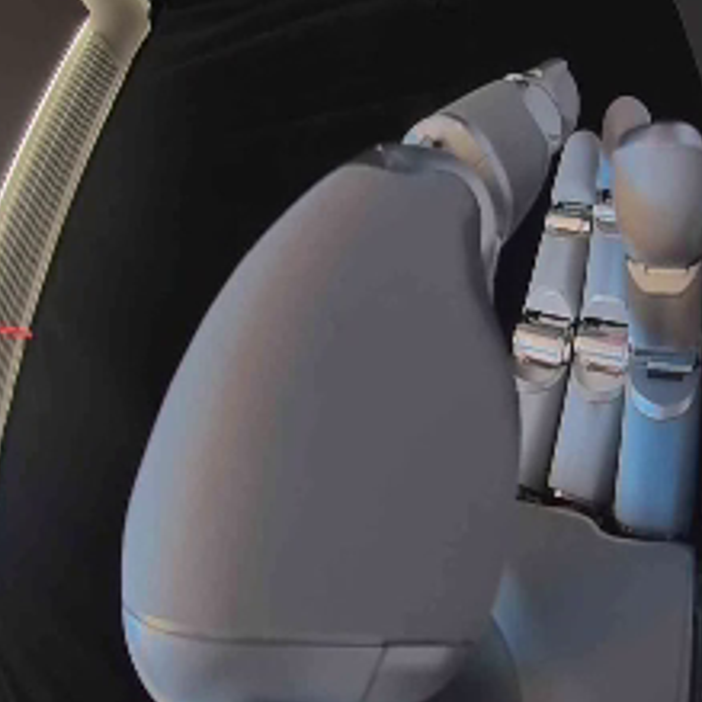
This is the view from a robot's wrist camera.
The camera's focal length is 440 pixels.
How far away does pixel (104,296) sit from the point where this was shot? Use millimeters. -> 1093 mm
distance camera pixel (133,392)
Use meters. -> 0.972 m
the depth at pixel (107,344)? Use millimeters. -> 1048 mm
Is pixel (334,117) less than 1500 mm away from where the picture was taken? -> yes
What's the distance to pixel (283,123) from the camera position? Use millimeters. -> 946 mm
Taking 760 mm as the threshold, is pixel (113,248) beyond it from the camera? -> yes
